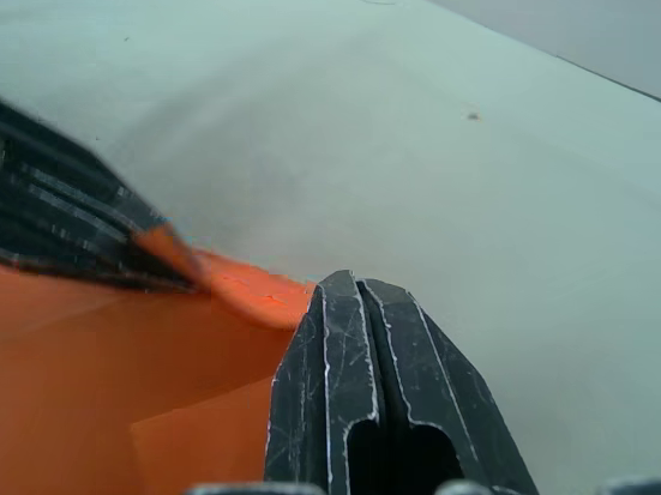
Would you say pixel column 144, row 80 sits under 10 centimeters away from the camera? Format: JSON
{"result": false}

Range to pixel column 216, row 183? [cm] Format: JSON
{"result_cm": 16.7}

Check whether pixel column 331, row 157 lies at a greater depth than pixel column 306, row 340. Format: JSON
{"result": true}

the depth at pixel column 296, row 408? [cm] Format: JSON
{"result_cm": 6.1}

Let me check the distance from pixel column 144, row 80 to pixel column 216, row 183. [cm] Format: JSON
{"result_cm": 7.5}

Where along the depth axis is pixel column 416, row 342, counting from the camera? [cm] Format: JSON
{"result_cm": 7.0}

Report the depth value at pixel column 412, row 329. [cm] Format: JSON
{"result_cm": 7.3}

